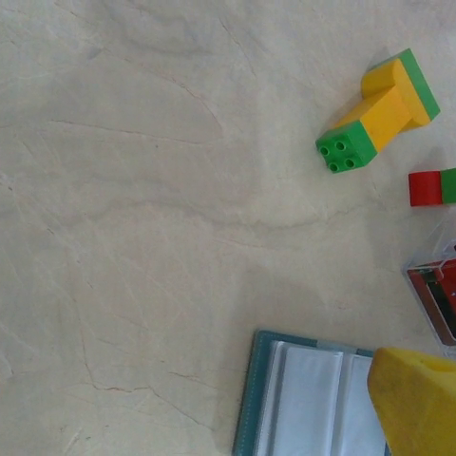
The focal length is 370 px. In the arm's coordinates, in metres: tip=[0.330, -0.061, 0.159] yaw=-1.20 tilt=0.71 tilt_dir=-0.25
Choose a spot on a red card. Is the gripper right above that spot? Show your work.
Red card: at (454, 299)
Spot straight below the gripper: (71, 313)
Offset right in the image ≈ 0.327 m
Offset up in the image ≈ -0.005 m (as if seen from straight overhead; perspective puts the point's pixel above the landing spot)
Image right, in the arm's axes = (cos(yaw), sin(yaw)) = (cos(-1.20), sin(-1.20)) = (0.362, -0.932)
Image up, in the arm's axes = (-sin(yaw), cos(yaw)) = (0.932, 0.362)
Move = offset right × image right + offset up × image up = 0.327 × (0.362, -0.932) + (-0.005) × (0.932, 0.362) = (0.114, -0.307) m
Goal = tip + move = (0.330, -0.061) + (0.114, -0.307) = (0.444, -0.368) m
Distance to move = √(0.114² + (-0.307)²) = 0.327 m
Lined up (within 0.02 m)? 0.327 ≥ 0.02, so no
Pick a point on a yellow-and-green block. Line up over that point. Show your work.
Yellow-and-green block: at (378, 109)
Spot straight below the gripper: (71, 313)
Offset right in the image ≈ 0.228 m
Offset up in the image ≈ 0.150 m
Image right, in the arm's axes = (cos(yaw), sin(yaw)) = (cos(-1.20), sin(-1.20)) = (0.362, -0.932)
Image up, in the arm's axes = (-sin(yaw), cos(yaw)) = (0.932, 0.362)
Move = offset right × image right + offset up × image up = 0.228 × (0.362, -0.932) + 0.150 × (0.932, 0.362) = (0.222, -0.158) m
Goal = tip + move = (0.330, -0.061) + (0.222, -0.158) = (0.552, -0.219) m
Distance to move = √(0.222² + (-0.158)²) = 0.272 m
Lined up before the move (within 0.02 m)? 0.272 ≥ 0.02, so no
